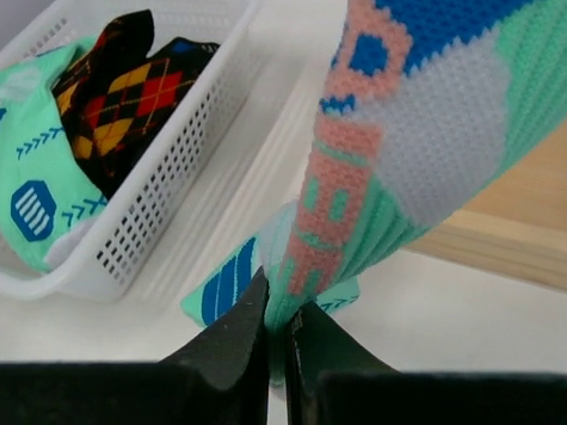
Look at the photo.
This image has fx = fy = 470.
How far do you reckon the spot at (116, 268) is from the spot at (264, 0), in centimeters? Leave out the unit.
43.3
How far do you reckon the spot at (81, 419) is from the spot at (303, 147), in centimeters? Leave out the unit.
43.5
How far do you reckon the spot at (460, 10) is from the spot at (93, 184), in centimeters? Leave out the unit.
37.0
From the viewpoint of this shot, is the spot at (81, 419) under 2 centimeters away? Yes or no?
no
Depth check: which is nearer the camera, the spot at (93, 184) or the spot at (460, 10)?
spot at (460, 10)
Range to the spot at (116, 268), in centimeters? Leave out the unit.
37.4
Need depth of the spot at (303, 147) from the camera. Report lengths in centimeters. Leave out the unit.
45.8
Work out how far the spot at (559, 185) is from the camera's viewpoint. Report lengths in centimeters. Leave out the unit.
36.6
